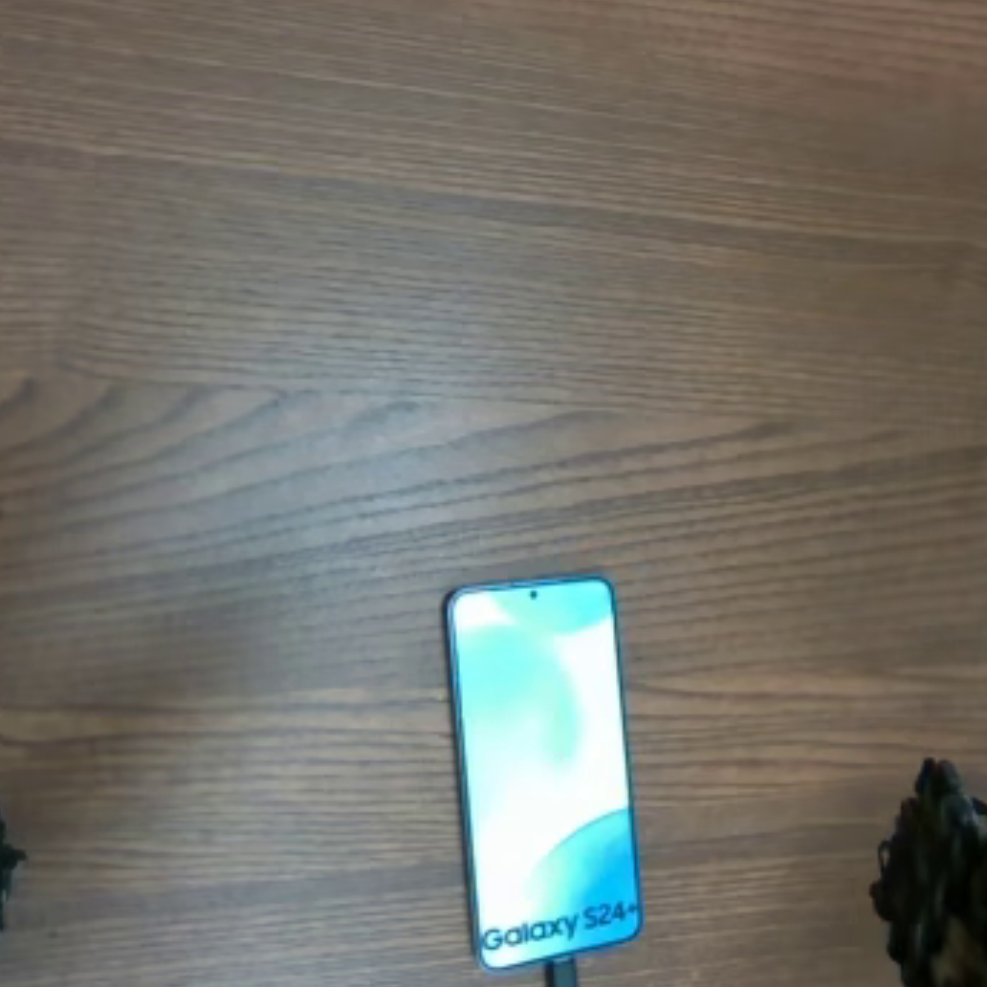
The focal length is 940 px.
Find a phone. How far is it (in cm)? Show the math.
Pixel: (535, 641)
Edges: (528, 584), (560, 955)
Size in pixels = sqrt((560 - 528)^2 + (955 - 584)^2) = 372 px
Real size ≈ 15.7 cm
Distance from the camera = focal length * real size / size in pixels = 940 * 15.7 / 372 = 39.7 cm
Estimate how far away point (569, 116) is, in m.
0.426
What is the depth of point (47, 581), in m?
0.346
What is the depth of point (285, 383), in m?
0.378
